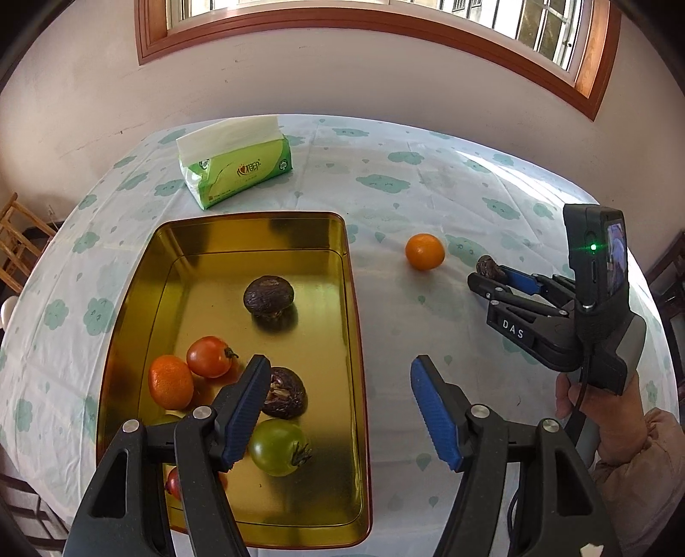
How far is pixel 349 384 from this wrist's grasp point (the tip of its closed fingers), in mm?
63

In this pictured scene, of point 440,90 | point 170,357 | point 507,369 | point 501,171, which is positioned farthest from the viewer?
point 440,90

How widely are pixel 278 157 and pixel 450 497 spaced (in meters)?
0.392

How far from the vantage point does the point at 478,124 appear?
0.605m

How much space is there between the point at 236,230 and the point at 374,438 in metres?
0.204

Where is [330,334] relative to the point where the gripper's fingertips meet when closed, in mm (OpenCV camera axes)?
(-8, -1, 76)

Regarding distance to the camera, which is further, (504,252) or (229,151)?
(504,252)

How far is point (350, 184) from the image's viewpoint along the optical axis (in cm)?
32.2

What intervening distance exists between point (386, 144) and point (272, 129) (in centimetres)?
21.6

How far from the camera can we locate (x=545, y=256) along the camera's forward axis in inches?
11.21

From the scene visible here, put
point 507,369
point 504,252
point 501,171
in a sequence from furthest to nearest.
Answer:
1. point 501,171
2. point 504,252
3. point 507,369

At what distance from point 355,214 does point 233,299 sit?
0.526 ft

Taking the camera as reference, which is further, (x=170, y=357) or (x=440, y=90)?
(x=440, y=90)

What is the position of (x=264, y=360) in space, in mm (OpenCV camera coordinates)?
(-32, 29, 106)

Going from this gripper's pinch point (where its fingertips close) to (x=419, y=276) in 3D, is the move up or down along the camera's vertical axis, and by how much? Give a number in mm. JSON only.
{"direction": "up", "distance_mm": 49}

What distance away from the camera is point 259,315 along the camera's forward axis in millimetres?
197

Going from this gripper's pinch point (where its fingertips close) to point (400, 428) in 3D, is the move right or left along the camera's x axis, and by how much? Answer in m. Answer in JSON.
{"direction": "right", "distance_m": 0.043}

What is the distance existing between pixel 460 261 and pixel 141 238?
14.78 inches

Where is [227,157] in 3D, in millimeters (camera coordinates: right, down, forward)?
(-132, -156, 258)

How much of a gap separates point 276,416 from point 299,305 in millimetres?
95

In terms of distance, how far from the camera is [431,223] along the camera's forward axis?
11.45 inches

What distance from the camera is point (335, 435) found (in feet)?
0.535

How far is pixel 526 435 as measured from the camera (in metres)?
0.061

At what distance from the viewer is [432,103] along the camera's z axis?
1.906 feet

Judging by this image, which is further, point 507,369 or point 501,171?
point 501,171

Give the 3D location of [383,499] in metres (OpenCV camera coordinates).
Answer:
(0.029, 0.142, 0.138)

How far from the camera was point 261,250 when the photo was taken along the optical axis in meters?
0.245
